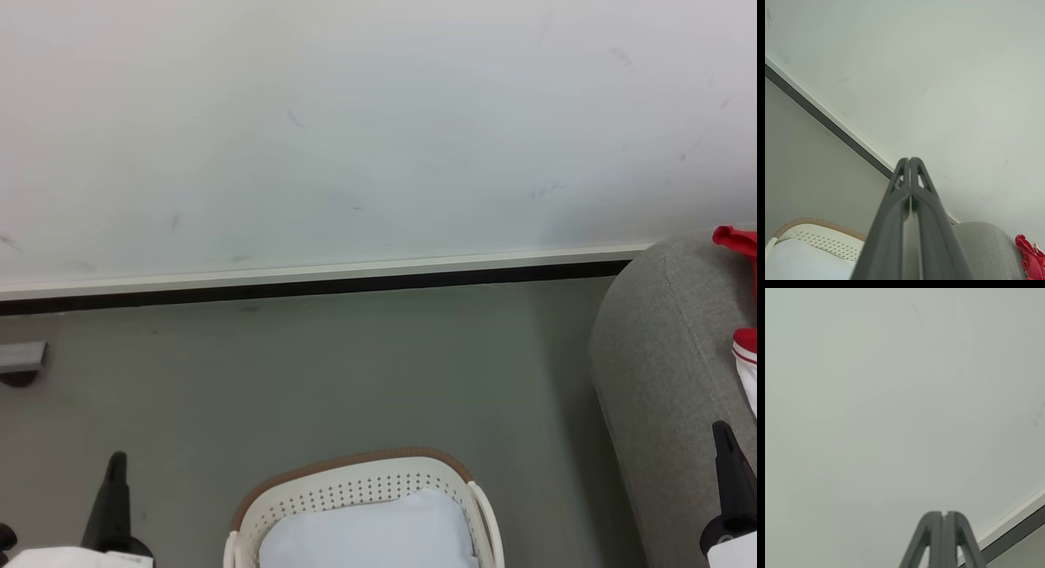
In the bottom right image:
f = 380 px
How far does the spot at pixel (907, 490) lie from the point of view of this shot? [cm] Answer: Roughly 72.5 cm
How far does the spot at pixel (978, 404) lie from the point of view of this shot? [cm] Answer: Roughly 65.5 cm
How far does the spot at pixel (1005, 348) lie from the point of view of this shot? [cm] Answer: Roughly 61.8 cm
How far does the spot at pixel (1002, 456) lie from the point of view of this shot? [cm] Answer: Roughly 69.3 cm
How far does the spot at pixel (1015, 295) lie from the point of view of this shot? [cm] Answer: Roughly 59.0 cm
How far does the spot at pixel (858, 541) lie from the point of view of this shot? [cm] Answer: Roughly 77.7 cm
